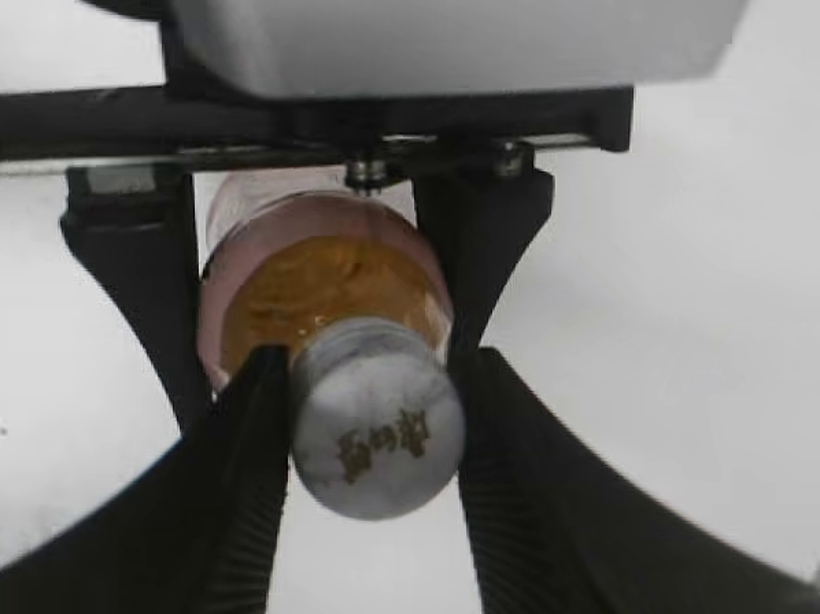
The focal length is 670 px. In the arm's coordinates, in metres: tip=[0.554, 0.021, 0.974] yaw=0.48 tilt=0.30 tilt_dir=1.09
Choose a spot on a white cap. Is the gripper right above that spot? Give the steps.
White cap: at (379, 429)
Where the gripper would land: (378, 400)
Offset right in the picture ≈ -0.005 m
Offset up in the picture ≈ 0.005 m, after correcting for the viewing angle (in raw pixels, the point is below the landing spot)
Picture right, in the arm's axes = (cos(yaw), sin(yaw)) = (cos(0.48), sin(0.48)) = (0.887, 0.462)
Picture up, in the arm's axes = (-sin(yaw), cos(yaw)) = (-0.462, 0.887)
Move = offset right × picture right + offset up × picture up = -0.005 × (0.887, 0.462) + 0.005 × (-0.462, 0.887) = (-0.007, 0.002) m
Target = tip + move = (0.554, 0.021) + (-0.007, 0.002) = (0.547, 0.023) m
Distance to move = √((-0.007)² + 0.002²) = 0.007 m
Lined up (within 0.02 m)? 0.007 < 0.02, so yes
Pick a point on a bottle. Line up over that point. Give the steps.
Bottle: at (318, 270)
Where the gripper would land: (378, 400)
Offset right in the picture ≈ -0.006 m
Offset up in the picture ≈ 0.018 m
Picture right, in the arm's axes = (cos(yaw), sin(yaw)) = (cos(0.48), sin(0.48)) = (0.887, 0.462)
Picture up, in the arm's axes = (-sin(yaw), cos(yaw)) = (-0.462, 0.887)
Move = offset right × picture right + offset up × picture up = -0.006 × (0.887, 0.462) + 0.018 × (-0.462, 0.887) = (-0.014, 0.013) m
Target = tip + move = (0.554, 0.021) + (-0.014, 0.013) = (0.540, 0.034) m
Distance to move = √((-0.014)² + 0.013²) = 0.019 m
Already lined up (within 0.02 m)? 0.019 < 0.02, so yes
